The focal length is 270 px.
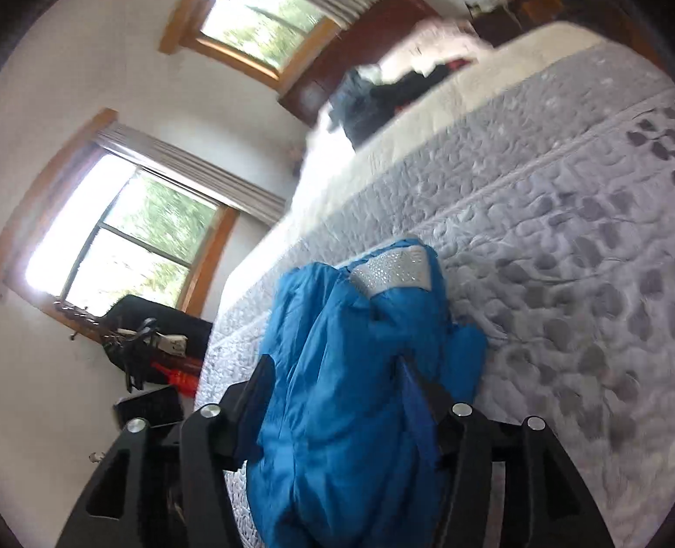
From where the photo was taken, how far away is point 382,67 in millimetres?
1728

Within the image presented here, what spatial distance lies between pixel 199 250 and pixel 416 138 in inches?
86.09

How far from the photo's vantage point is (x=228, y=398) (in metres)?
0.083

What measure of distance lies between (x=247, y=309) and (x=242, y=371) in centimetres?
19.8

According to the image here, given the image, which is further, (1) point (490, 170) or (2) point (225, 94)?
(2) point (225, 94)

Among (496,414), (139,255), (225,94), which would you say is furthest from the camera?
(225,94)

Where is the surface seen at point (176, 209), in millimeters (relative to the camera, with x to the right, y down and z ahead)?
(-1485, -624, 2093)

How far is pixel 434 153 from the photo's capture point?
0.324m

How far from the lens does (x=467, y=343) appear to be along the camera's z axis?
17.3 centimetres

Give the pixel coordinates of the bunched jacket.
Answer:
(335, 384)

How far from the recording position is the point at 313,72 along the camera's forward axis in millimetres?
2147

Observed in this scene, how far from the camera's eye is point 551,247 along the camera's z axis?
0.158 meters

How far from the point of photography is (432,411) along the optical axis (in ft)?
0.249

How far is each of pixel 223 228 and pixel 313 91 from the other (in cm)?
172.2

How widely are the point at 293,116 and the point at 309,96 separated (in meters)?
0.385

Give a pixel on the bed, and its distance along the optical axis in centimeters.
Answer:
(551,255), 15.7 centimeters

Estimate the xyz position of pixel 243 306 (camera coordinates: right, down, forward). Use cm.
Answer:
(-28.3, 9.5, 75.9)

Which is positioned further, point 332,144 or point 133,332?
point 332,144

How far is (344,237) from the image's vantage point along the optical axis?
0.424 meters
